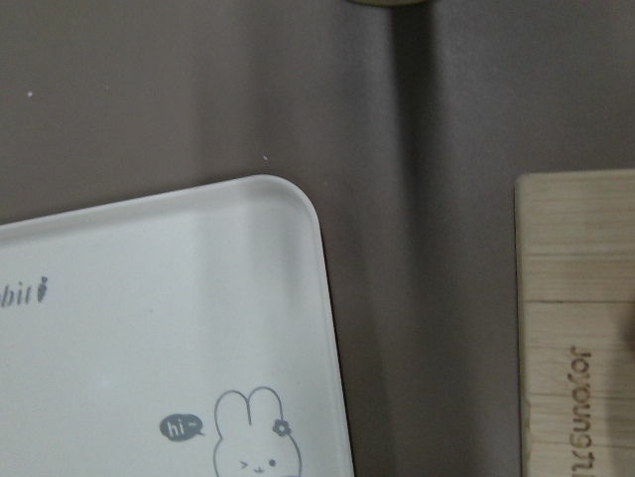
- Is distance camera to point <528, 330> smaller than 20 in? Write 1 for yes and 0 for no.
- 1
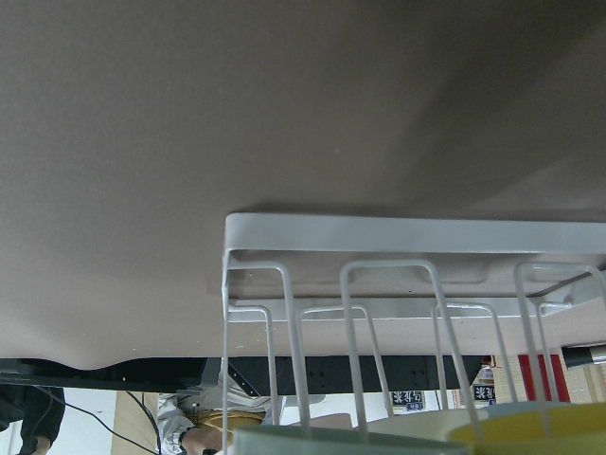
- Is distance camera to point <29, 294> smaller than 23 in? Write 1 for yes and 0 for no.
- 1
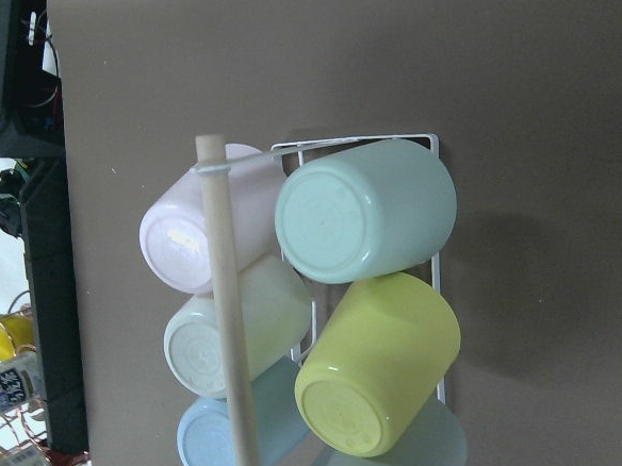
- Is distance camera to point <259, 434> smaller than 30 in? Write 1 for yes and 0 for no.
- 1
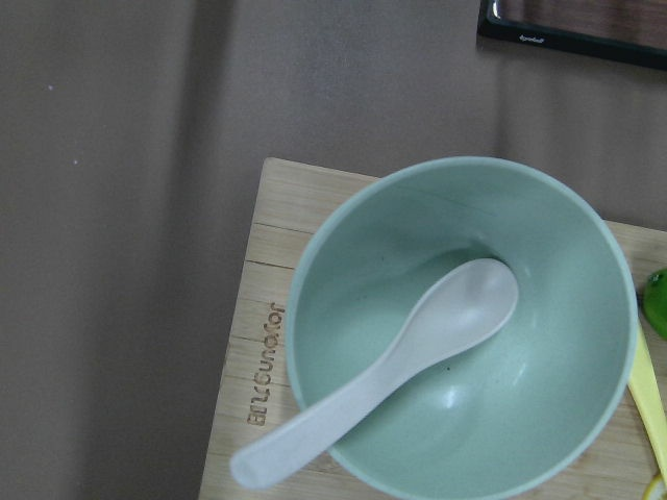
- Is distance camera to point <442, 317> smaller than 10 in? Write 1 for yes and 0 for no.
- 1
